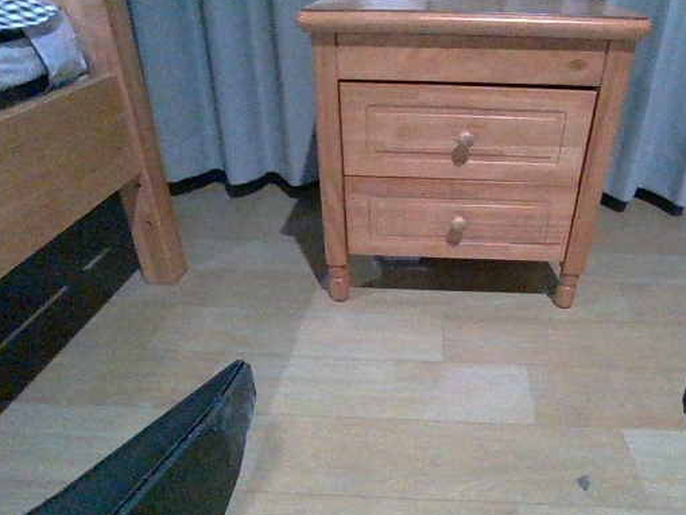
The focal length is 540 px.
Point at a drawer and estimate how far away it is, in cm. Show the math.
Location: (402, 130)
Endpoints: (342, 127), (586, 137)
Size in the image = √((586 - 342)² + (137 - 127)²) = 244 px
Real size ≈ 35.3 cm
Distance = focal length × real size / size in the image = 540 × 35.3 / 244 = 78.1 cm
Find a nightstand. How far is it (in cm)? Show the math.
Location: (471, 103)
Endpoints: (319, 142), (611, 151)
Size in the image = √((611 - 319)² + (151 - 142)²) = 292 px
Real size ≈ 42.7 cm
Distance = focal length × real size / size in the image = 540 × 42.7 / 292 = 79.0 cm
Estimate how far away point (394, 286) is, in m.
1.02
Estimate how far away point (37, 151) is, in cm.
63.3
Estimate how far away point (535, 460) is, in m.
0.68
